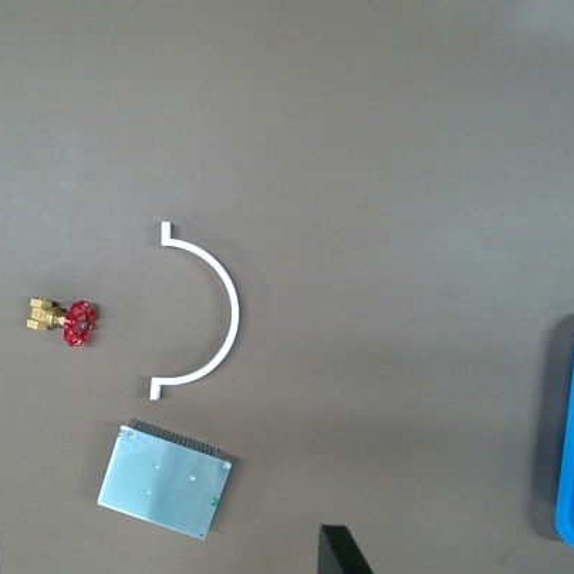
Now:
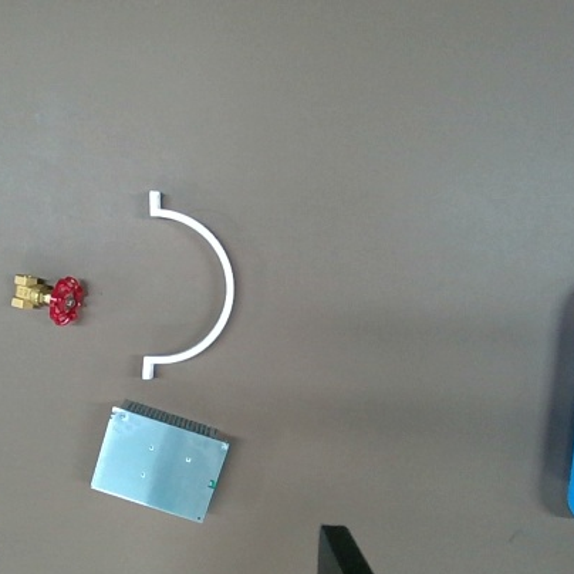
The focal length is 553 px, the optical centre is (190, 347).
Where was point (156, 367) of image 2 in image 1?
[163, 388]
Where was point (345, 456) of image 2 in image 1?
[343, 477]
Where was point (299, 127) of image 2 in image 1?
[302, 165]
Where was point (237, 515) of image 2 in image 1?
[238, 533]
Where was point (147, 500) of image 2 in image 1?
[151, 517]
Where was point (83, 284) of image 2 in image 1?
[95, 308]
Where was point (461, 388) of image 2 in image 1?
[453, 413]
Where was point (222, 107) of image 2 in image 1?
[230, 146]
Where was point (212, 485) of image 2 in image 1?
[214, 502]
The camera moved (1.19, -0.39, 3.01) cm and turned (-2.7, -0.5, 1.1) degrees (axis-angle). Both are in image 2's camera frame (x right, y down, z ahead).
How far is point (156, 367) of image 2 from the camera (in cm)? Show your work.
Same point in image 1: (163, 388)
Lens distortion: small
With the camera's turn undone = (163, 388) rotated by (2.7, 0.5, -1.1) degrees = (168, 362)
Shift in x = 168 - 156 = 12 px
Pixels from centre = 168 - 190 = -22 px
Depth = (focal length * move right - pixels from centre * move ahead) / shift = (553 * 1.19 - (-22) * 3.01) / 12 = (658.07 - (-66.22)) / 12 = 724.29 / 12 = 60.4 cm
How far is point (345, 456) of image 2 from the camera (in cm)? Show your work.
Same point in image 1: (343, 477)
Lens distortion: small
With the camera's turn undone = (343, 477) rotated by (2.7, 0.5, -1.1) degrees = (349, 447)
Shift in y = 447 - 456 = -9 px, too small to triangulate
Estimated depth ≈ 61.6 cm
